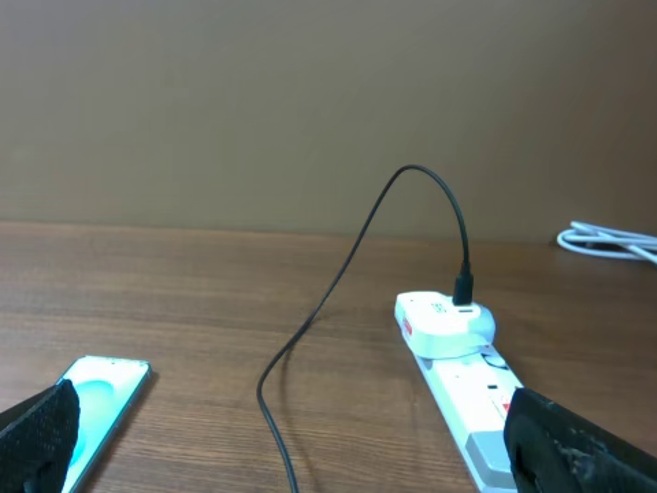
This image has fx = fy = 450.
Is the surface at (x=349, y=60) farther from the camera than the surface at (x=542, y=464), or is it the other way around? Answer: surface at (x=349, y=60)
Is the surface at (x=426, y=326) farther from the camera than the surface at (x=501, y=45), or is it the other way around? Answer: surface at (x=501, y=45)
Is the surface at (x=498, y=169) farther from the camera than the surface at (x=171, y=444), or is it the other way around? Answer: surface at (x=498, y=169)
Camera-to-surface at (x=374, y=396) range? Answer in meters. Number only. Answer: 0.359
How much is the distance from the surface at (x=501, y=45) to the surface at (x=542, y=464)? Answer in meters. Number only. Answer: 0.558
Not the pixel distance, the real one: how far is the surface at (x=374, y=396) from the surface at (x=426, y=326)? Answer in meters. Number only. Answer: 0.070
